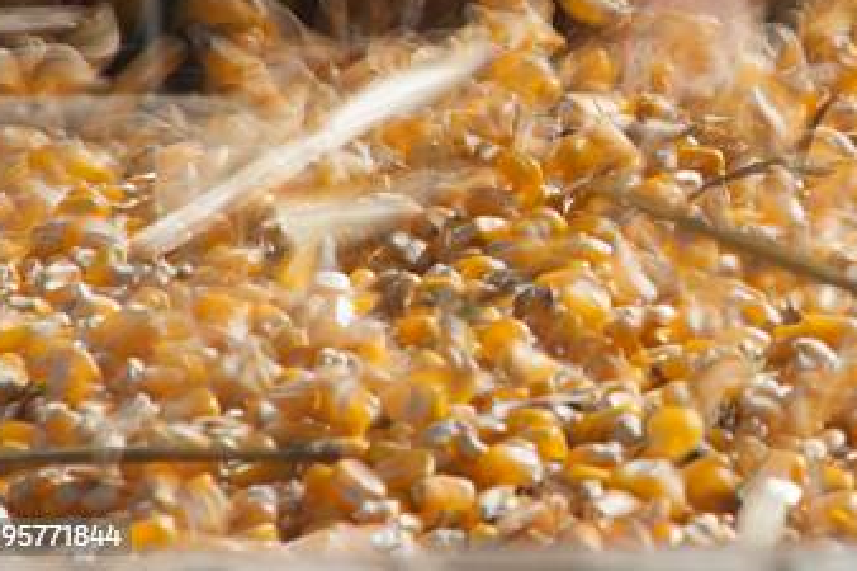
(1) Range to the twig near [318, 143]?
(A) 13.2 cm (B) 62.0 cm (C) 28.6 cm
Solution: (B) 62.0 cm
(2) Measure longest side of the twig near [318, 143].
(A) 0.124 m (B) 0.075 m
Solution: (B) 0.075 m
